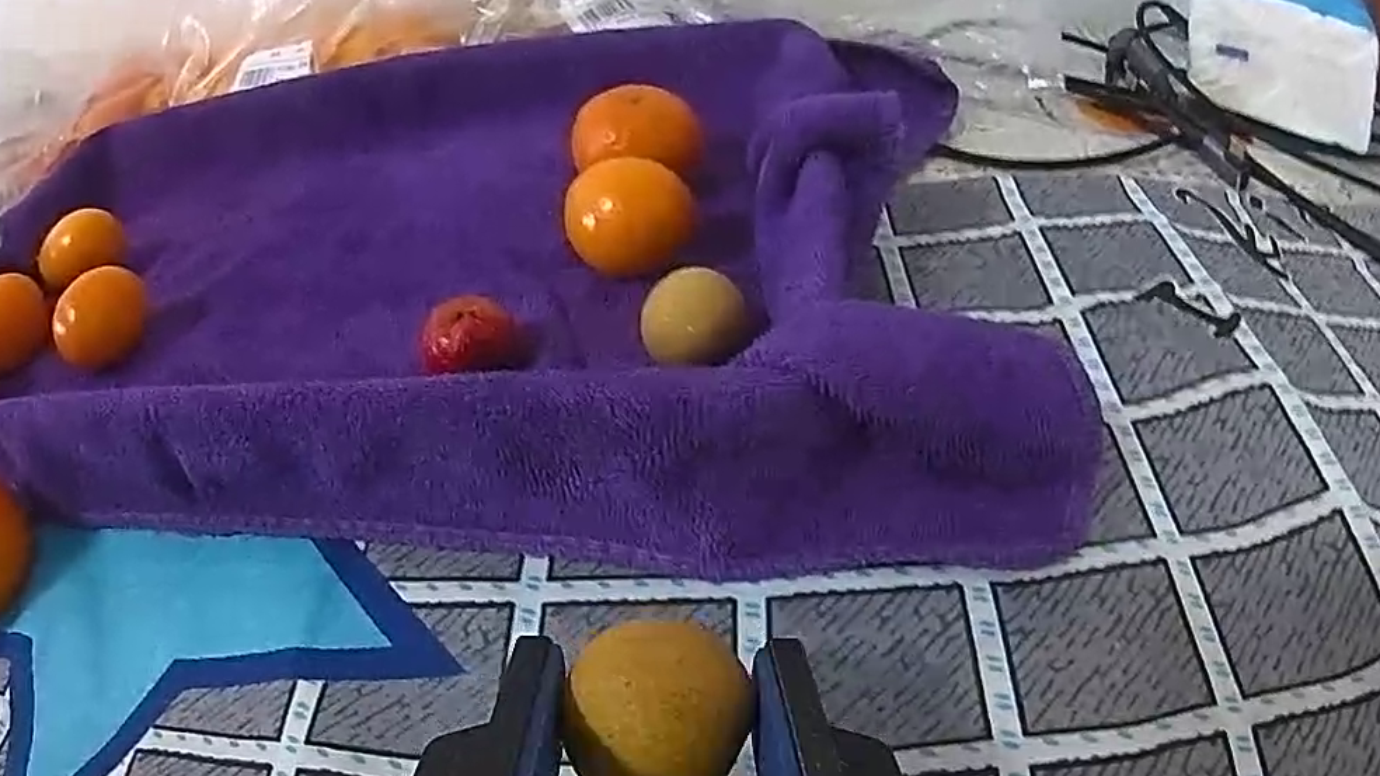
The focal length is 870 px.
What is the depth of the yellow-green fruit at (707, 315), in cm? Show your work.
Physical size ≈ 2.5 cm
Opposite edges: (640, 315), (751, 315)
Size in the image = 751 - 640 = 111 px
Depth = focal length · physical size / size in the image = 870 · 2.5 / 111 = 19.6 cm
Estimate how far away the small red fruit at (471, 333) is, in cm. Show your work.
Physical size ≈ 2.5 cm
Opposite edges: (420, 337), (525, 329)
Size in the image = √((525 - 420)² + (337 - 329)²) = 105 px
Depth = focal length · physical size / size in the image = 870 · 2.5 / 105 = 20.7 cm
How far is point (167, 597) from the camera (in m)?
0.177
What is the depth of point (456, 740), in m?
0.093
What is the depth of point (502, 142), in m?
0.308
